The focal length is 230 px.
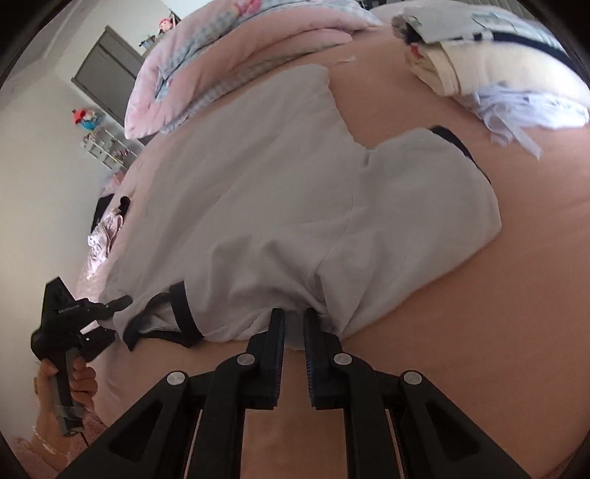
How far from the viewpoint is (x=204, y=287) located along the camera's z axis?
0.14 m

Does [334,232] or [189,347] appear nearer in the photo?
[334,232]

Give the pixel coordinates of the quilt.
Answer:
(221, 63)

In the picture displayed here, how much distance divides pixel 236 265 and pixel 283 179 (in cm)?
8.1

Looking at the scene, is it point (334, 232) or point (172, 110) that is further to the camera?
point (172, 110)

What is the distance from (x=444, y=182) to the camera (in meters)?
0.11

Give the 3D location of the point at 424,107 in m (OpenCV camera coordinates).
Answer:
(0.126, -0.142, 0.158)

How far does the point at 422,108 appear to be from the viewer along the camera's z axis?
159 millimetres

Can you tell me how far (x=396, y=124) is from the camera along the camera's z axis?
16.5 cm

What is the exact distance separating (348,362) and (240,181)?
180 millimetres

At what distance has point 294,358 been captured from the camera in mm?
120

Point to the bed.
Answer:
(535, 295)

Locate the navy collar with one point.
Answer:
(173, 317)

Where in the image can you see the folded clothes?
[498, 63]

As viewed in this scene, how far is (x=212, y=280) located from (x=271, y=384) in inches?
3.35

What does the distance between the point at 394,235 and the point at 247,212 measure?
11.1 centimetres

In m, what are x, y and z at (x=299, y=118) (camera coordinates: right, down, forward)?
(0.005, -0.143, 0.206)

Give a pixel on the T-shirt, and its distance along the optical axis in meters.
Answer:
(277,192), 0.169 meters

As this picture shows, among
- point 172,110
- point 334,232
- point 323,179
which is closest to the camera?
point 334,232

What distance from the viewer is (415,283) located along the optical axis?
0.328 ft

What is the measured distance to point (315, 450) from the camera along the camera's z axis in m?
0.09

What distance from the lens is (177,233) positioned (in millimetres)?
221
